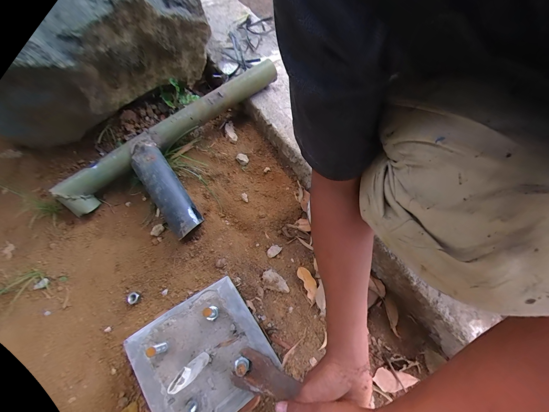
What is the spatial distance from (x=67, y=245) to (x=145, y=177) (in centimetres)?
24.0

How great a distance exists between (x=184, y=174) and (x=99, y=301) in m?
0.333

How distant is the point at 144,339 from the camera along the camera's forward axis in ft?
1.389

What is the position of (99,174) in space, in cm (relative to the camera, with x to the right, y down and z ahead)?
(-39.5, -7.2, 55.1)

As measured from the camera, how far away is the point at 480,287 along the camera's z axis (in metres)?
0.159

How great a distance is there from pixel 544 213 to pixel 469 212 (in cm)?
3.2

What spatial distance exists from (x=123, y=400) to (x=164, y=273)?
230 millimetres

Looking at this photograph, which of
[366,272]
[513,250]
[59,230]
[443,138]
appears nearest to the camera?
[513,250]

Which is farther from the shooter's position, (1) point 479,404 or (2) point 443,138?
(1) point 479,404

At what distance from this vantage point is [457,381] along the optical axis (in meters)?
0.239

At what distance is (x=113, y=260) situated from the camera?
555 mm

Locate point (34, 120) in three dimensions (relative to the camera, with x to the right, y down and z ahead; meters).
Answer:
(-0.526, -0.189, 0.536)

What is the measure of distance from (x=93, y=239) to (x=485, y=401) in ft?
2.311

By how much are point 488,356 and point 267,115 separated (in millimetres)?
586

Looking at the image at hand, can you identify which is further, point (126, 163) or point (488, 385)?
point (126, 163)

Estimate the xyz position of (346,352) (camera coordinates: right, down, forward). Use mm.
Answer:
(101, 207, 344)

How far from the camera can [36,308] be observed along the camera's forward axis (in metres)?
0.506

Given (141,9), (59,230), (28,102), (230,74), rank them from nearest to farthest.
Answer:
(141,9), (28,102), (59,230), (230,74)

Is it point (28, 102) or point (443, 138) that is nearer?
point (443, 138)

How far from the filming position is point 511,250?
0.465 feet

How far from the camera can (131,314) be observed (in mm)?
516

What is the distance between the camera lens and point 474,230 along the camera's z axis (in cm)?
15.5

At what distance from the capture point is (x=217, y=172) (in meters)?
0.643
